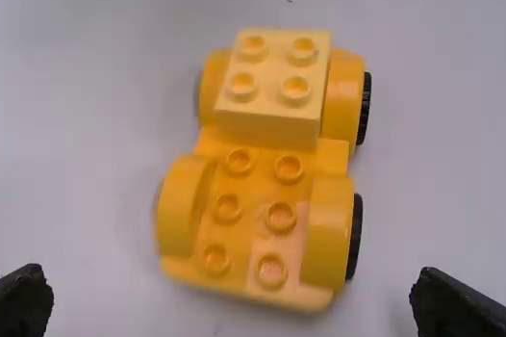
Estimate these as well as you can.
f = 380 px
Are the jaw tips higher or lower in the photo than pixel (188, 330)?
higher

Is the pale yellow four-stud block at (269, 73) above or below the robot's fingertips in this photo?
above

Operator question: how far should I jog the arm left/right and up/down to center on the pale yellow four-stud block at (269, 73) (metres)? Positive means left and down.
(-0.013, -0.042)

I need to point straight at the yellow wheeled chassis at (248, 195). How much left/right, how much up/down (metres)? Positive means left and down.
(-0.006, -0.008)

